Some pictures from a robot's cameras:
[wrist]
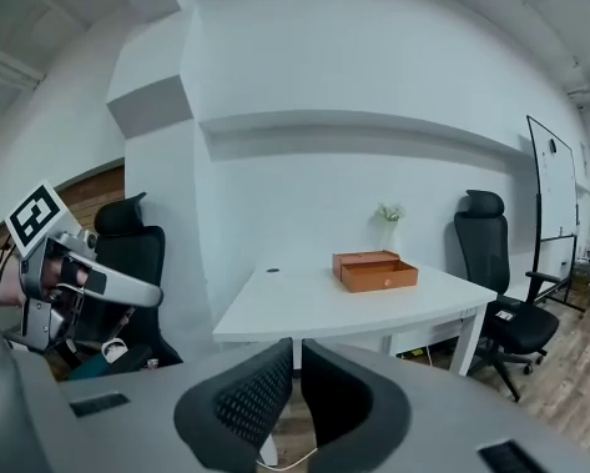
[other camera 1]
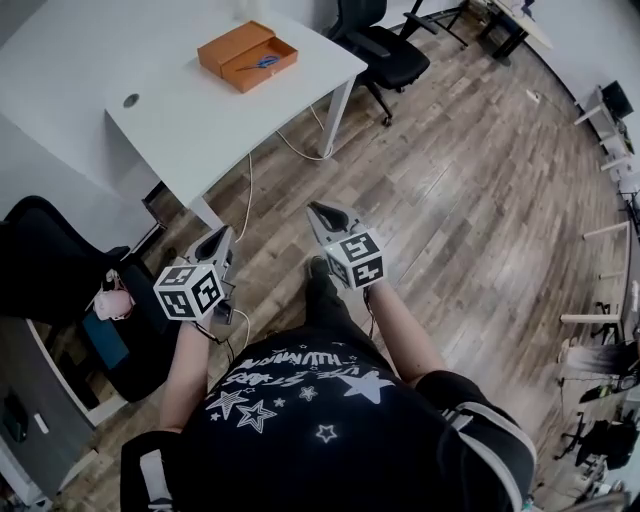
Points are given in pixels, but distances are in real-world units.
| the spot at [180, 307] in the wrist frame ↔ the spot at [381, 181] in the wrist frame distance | 1322 mm |
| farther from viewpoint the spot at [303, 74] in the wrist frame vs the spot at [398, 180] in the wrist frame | the spot at [398, 180] in the wrist frame |
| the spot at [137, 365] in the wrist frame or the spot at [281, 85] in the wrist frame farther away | the spot at [281, 85] in the wrist frame |
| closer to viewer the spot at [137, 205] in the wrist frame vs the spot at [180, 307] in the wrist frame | the spot at [137, 205] in the wrist frame |
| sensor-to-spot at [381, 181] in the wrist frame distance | 1057 mm |
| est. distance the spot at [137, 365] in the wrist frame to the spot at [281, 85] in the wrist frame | 1259 mm |
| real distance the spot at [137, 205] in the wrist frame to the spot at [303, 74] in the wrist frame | 1005 mm |
